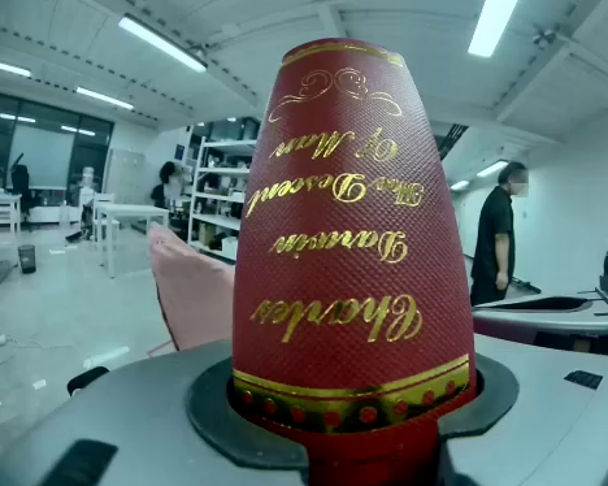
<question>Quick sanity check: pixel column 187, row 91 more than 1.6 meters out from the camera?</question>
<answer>Yes.</answer>
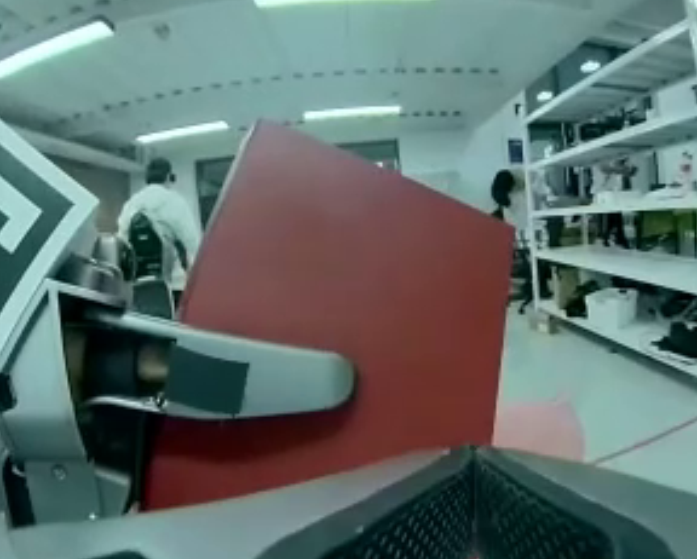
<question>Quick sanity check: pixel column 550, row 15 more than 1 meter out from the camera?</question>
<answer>Yes.</answer>
